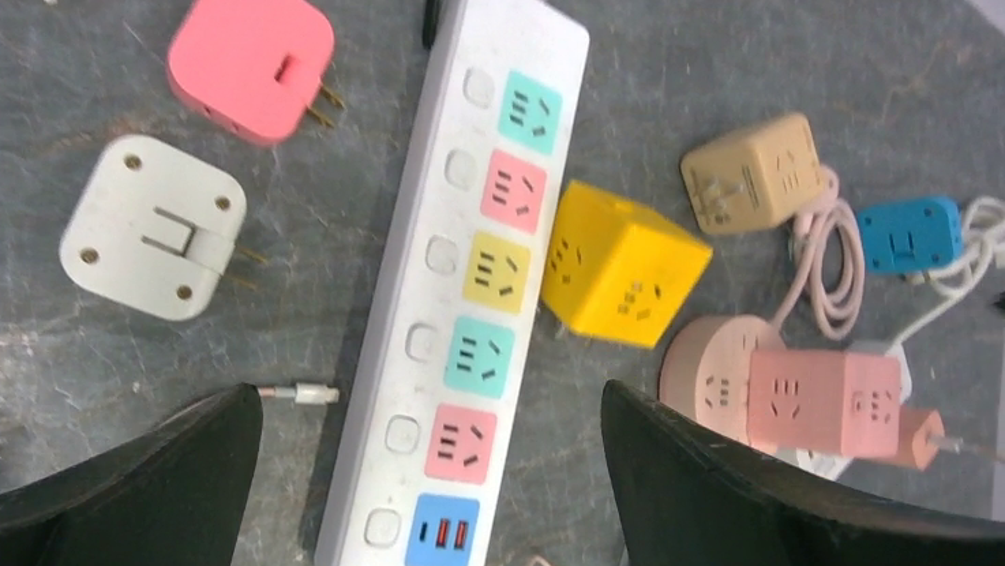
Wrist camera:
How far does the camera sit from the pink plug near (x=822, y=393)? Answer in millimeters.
334 mm or so.
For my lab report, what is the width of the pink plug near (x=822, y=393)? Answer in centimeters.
Probably around 5.7 cm.
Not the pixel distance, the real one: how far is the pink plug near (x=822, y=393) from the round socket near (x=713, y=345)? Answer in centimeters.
About 6.3 cm, straight-line.
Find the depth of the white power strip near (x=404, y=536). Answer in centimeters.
Around 26.4 cm.
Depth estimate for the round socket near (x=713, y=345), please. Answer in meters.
Close to 0.361 m.
